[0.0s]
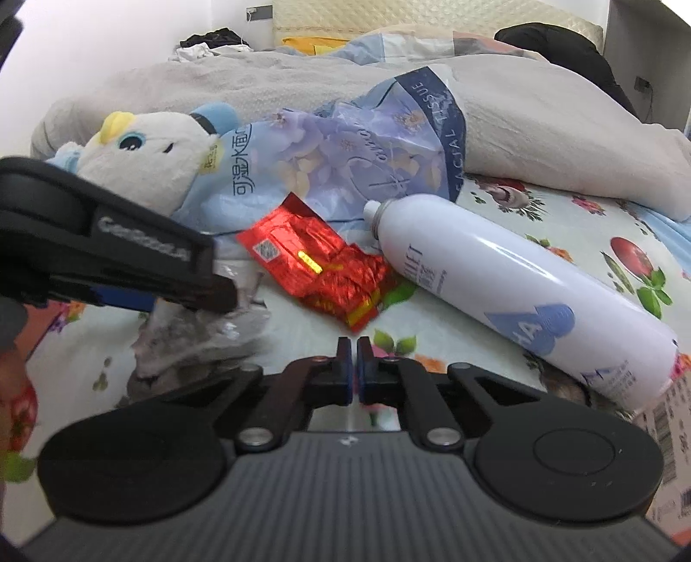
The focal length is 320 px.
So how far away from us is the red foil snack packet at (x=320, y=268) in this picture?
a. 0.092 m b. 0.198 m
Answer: b. 0.198 m
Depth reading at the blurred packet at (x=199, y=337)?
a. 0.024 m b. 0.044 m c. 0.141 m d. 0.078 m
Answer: c. 0.141 m
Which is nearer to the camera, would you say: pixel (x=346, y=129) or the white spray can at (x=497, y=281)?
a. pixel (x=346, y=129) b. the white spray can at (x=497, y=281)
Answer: b. the white spray can at (x=497, y=281)
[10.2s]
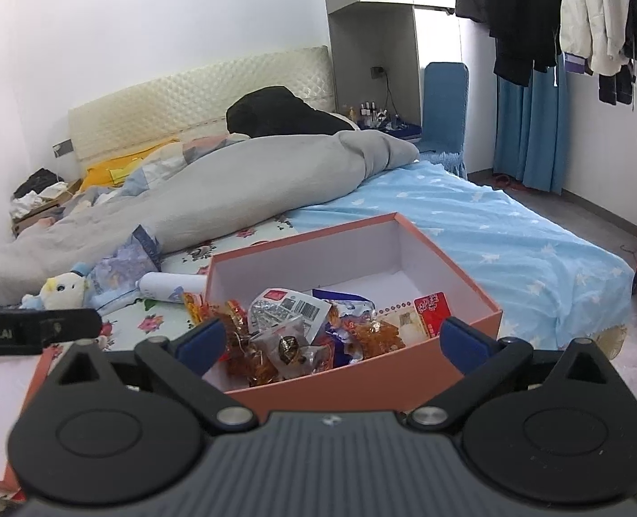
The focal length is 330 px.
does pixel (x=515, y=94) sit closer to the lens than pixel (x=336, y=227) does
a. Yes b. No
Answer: b. No
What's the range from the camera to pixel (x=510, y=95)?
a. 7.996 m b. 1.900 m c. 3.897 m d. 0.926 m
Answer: b. 1.900 m
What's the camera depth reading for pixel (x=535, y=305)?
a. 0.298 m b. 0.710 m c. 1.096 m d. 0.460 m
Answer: d. 0.460 m
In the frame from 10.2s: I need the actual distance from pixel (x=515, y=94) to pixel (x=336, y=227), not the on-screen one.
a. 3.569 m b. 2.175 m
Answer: b. 2.175 m
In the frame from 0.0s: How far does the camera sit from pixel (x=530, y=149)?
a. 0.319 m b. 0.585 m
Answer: a. 0.319 m
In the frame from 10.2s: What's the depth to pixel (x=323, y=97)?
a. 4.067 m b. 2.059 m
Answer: b. 2.059 m
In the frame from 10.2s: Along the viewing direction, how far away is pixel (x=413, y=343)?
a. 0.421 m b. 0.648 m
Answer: a. 0.421 m
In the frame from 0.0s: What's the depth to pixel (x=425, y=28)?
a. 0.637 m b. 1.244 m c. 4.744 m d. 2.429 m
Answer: a. 0.637 m
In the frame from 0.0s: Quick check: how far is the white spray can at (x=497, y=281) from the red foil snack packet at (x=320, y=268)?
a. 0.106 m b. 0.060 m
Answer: a. 0.106 m
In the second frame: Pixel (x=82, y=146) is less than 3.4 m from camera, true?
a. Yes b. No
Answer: a. Yes
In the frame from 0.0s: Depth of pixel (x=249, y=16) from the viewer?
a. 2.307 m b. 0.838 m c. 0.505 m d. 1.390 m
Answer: d. 1.390 m
